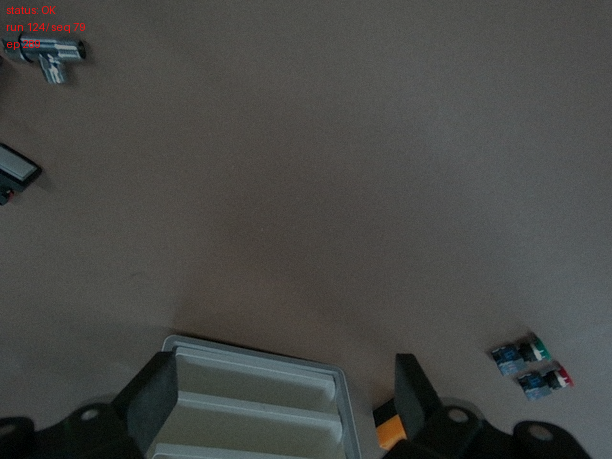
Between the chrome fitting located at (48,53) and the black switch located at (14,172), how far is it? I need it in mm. I'd say 125 millimeters.
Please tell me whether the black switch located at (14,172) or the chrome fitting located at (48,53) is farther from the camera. The black switch is farther.
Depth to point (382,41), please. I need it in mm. About 340 millimeters from the camera.
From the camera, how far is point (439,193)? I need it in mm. Close to 436 millimeters.
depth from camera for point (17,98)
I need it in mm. It's roughly 347 millimeters from the lens.
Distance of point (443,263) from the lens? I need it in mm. Estimated at 497 millimeters.
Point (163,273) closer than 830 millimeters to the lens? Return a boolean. true
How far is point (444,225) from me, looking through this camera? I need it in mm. I'd say 462 millimeters.
